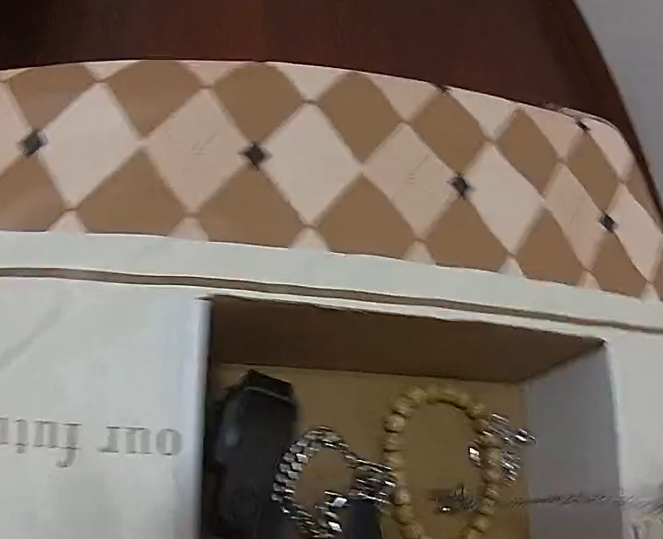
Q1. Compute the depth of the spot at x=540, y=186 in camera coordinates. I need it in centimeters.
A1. 34.9 cm.

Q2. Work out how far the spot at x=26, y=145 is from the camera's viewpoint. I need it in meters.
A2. 0.262 m.

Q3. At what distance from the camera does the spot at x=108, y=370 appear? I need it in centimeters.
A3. 23.0 cm.

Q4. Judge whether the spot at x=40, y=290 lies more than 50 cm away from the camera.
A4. No.

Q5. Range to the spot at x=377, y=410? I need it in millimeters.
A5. 257 mm.

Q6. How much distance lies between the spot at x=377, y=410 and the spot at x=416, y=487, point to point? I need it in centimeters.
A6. 4.1 cm.

